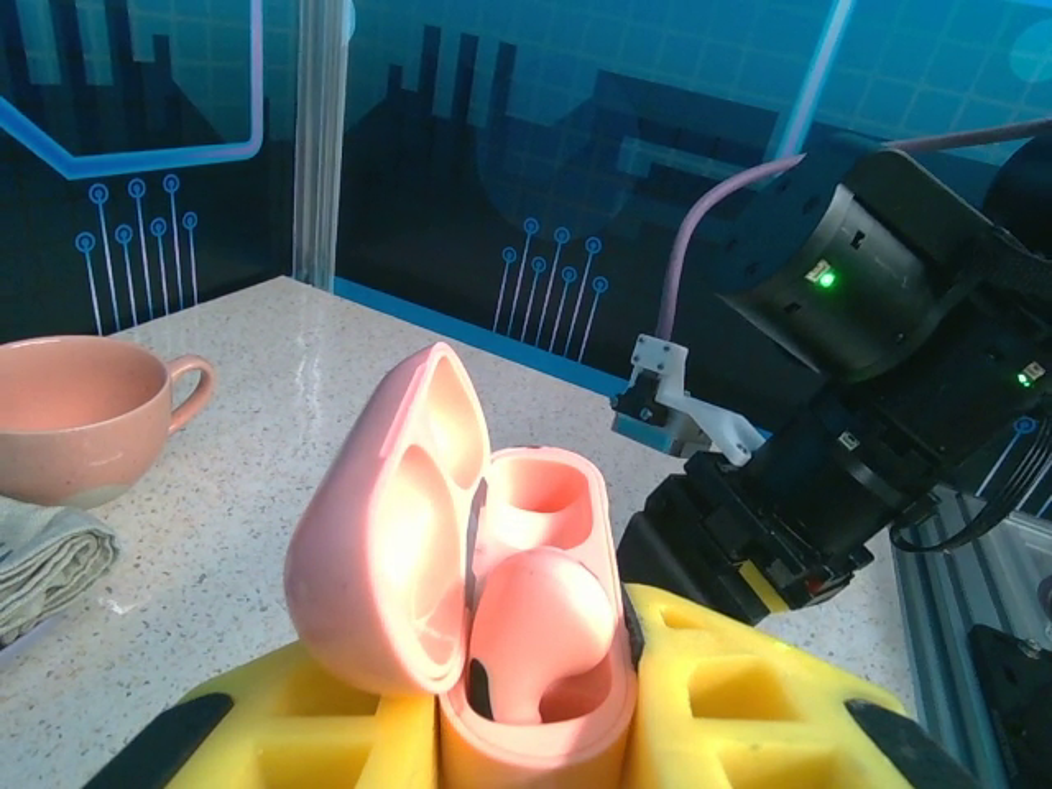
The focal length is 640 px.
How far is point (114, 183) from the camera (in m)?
0.552
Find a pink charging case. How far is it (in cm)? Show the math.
Pixel: (395, 543)
Opposite edges: (339, 450), (628, 732)
Size in pixels = sqrt((628 - 339)^2 + (732 - 450)^2) = 404 px
Real size: about 4.3 cm
Distance = focal length * real size / size in pixels = 640 * 4.3 / 404 = 6.8 cm
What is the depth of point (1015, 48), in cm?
49.6
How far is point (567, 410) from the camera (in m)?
0.631
